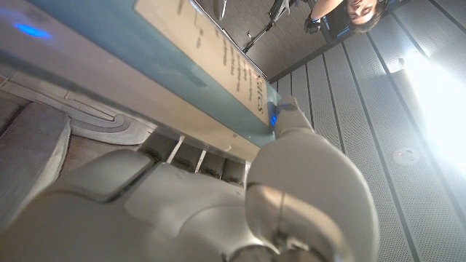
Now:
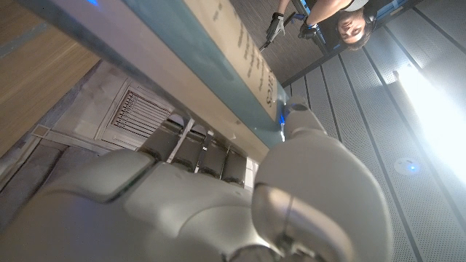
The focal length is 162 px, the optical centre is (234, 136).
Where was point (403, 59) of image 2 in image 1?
[409, 46]
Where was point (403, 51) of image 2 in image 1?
[410, 38]
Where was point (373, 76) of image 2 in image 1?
[377, 65]
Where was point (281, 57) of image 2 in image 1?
[282, 43]
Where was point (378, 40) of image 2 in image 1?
[385, 27]
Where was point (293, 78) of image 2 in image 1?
[293, 67]
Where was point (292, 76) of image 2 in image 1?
[292, 64]
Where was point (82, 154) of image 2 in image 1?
[48, 115]
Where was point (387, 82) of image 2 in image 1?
[391, 71]
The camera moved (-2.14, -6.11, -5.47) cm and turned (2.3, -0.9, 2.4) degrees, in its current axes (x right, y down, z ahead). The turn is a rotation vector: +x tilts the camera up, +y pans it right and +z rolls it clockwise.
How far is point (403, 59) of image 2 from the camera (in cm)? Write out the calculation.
In image 1: (409, 46)
Lens distortion: small, but non-square pixels can throw off triangulation
Estimated depth ≈ 125.6 cm
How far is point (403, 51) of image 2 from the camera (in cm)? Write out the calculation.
In image 1: (410, 38)
Lens distortion: small, but non-square pixels can throw off triangulation
Estimated depth ≈ 128.4 cm
